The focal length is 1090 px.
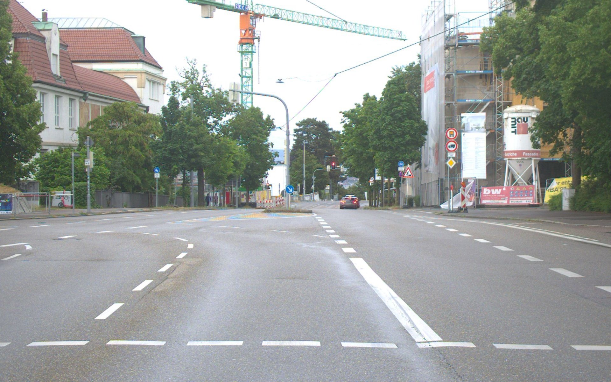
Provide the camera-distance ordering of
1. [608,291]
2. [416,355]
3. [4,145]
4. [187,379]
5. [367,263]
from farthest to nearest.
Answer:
[4,145]
[367,263]
[608,291]
[416,355]
[187,379]

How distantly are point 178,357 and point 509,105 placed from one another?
67.1 m

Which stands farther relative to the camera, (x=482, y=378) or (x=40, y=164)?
(x=40, y=164)

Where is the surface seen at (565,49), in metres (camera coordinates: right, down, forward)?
(9.64, -5.02, 40.15)

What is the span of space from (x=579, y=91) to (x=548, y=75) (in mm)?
7567

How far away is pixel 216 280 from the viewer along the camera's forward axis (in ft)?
52.4

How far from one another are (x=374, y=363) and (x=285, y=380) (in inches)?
44.1

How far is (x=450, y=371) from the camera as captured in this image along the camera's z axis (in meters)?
8.71

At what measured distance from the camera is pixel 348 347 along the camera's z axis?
973 centimetres

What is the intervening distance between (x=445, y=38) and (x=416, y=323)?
227ft

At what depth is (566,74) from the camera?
40154 millimetres

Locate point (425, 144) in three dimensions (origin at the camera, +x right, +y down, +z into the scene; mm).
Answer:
(8629, -2994, 77207)

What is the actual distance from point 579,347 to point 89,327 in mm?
4842

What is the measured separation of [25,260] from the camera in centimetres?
2044

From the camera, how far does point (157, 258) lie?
68.1 feet

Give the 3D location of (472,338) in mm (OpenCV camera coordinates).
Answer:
(1610, 1425, 10363)

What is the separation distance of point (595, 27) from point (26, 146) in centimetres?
3435

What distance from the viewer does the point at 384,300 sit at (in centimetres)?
1357

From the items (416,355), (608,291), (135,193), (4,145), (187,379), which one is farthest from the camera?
(135,193)

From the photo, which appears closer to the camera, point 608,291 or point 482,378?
point 482,378

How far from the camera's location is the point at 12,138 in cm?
6209

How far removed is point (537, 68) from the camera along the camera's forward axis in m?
46.3

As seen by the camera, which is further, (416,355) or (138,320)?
(138,320)
